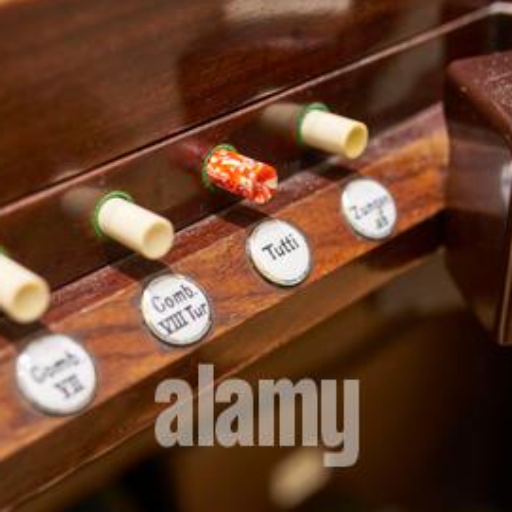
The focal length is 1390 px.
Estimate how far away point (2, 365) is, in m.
0.305
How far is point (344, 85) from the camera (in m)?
0.359
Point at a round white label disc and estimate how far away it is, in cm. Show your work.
Location: (57, 375)
Opposite edges: (29, 344), (85, 405)
Size in the image = sqrt((85 - 29)^2 + (405 - 344)^2) = 83 px
Real size ≈ 1.8 cm
Distance from the camera = focal length * real size / size in the image = 1390 * 1.8 / 83 = 30.1 cm
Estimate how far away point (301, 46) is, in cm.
34.3
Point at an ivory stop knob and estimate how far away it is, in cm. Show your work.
Location: (135, 227)
Opposite edges: (97, 206), (170, 246)
Size in the image = sqrt((170 - 97)^2 + (246 - 206)^2) = 83 px
Real size ≈ 1.9 cm
Distance from the camera = focal length * real size / size in the image = 1390 * 1.9 / 83 = 31.8 cm
